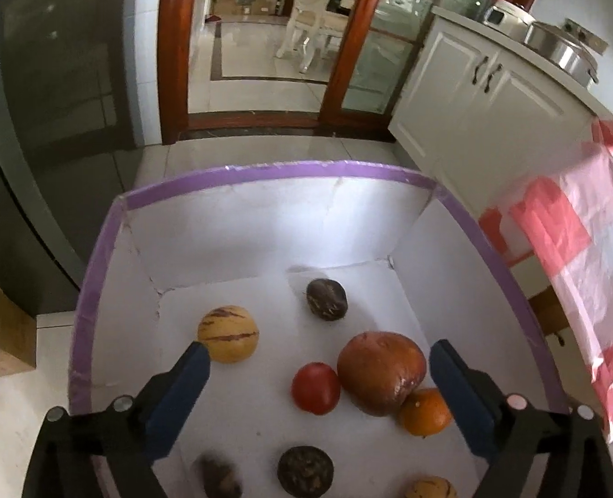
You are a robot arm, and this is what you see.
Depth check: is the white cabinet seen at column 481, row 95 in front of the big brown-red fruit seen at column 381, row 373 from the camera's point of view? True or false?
False
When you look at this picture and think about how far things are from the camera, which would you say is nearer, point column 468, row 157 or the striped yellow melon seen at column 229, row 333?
Going with the striped yellow melon seen at column 229, row 333.
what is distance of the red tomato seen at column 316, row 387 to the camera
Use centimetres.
I'd estimate 17.6 cm.
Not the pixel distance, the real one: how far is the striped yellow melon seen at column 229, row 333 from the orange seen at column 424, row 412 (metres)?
Best guess: 0.155 m.
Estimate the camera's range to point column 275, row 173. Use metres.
Depth: 0.178 m.
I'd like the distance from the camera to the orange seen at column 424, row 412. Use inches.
6.7 in or so.
